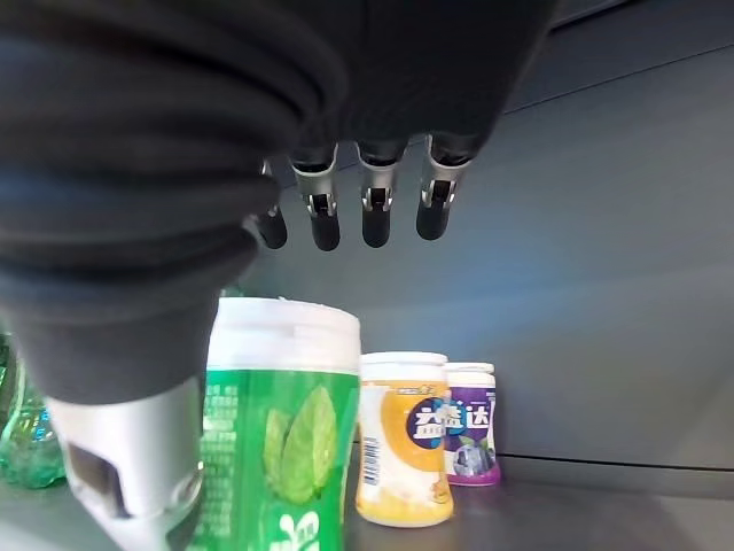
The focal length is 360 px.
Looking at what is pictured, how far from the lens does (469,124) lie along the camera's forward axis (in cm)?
6.9

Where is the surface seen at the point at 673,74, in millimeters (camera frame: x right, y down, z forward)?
(260, -176, 287)

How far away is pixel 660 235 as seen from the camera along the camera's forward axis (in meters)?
0.283

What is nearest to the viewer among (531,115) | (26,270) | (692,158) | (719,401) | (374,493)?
(26,270)

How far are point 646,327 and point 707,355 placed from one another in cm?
3.9

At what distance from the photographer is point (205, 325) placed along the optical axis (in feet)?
0.224

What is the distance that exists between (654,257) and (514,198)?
11.7 centimetres

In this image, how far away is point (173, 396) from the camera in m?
0.067

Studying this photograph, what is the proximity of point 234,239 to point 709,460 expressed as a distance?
0.334 m

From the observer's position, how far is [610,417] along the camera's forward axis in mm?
267

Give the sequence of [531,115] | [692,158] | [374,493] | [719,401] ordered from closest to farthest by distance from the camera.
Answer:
[374,493] → [719,401] → [692,158] → [531,115]

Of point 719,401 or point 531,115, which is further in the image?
point 531,115

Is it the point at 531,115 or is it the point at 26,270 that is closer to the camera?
the point at 26,270

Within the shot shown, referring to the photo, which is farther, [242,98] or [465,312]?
[465,312]

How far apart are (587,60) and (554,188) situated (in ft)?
0.345

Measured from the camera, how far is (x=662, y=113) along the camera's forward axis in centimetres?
29.0

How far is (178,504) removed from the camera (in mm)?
79

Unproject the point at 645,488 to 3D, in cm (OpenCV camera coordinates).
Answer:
(20.1, 13.3, 24.5)

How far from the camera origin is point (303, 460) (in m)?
0.105

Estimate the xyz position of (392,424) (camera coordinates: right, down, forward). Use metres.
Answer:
(0.025, 0.076, 0.210)

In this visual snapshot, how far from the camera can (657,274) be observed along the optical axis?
0.277 meters

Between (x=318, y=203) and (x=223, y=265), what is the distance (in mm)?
98

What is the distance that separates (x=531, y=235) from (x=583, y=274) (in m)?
0.053
